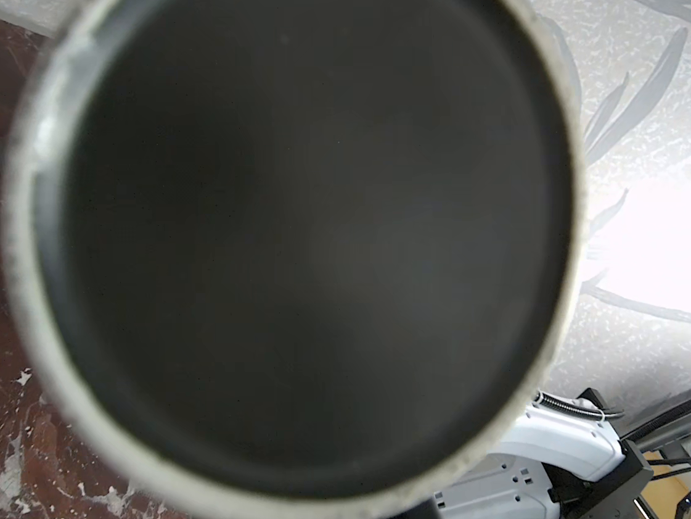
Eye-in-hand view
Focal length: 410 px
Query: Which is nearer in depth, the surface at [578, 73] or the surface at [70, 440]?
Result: The surface at [70, 440].
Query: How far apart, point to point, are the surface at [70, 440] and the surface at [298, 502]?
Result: 408 mm.
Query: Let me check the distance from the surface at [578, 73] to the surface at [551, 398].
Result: 542 mm.
